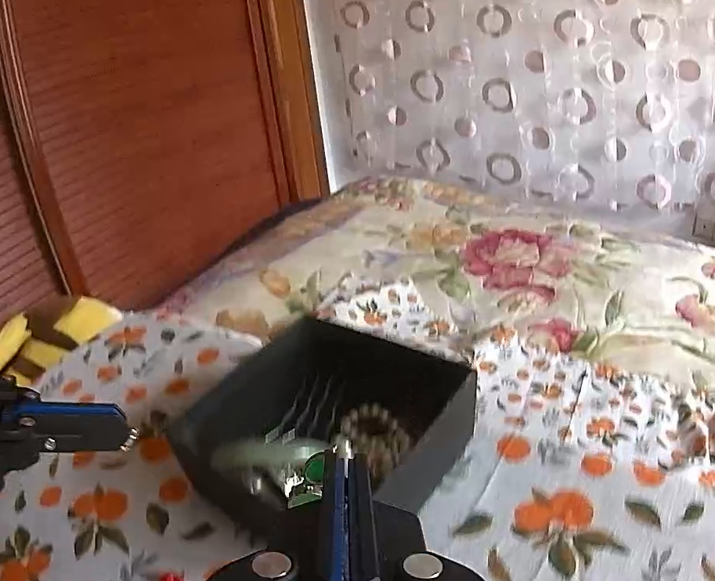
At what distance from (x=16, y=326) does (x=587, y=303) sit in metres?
0.986

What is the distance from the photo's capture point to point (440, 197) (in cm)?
137.7

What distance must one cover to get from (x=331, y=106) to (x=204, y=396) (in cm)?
222.8

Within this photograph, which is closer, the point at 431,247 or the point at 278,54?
the point at 431,247

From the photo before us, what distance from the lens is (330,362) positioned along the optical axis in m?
0.317

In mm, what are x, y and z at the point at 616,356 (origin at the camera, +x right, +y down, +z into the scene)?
(438, 100, 725)

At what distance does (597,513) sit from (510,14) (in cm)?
193.7

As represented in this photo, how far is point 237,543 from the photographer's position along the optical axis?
0.766 ft

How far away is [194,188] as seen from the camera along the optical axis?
3.711 ft

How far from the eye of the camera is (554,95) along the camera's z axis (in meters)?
1.712

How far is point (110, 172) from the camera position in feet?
3.003

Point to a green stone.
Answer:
[312, 470]

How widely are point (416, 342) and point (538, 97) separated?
1439 millimetres

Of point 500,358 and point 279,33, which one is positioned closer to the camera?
point 500,358

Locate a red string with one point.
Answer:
[169, 580]

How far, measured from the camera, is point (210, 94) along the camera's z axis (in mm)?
1108

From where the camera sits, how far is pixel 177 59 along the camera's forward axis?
998mm

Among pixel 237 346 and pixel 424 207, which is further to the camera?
pixel 424 207

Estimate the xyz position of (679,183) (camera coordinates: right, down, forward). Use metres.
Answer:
(1.273, -0.466, 1.581)
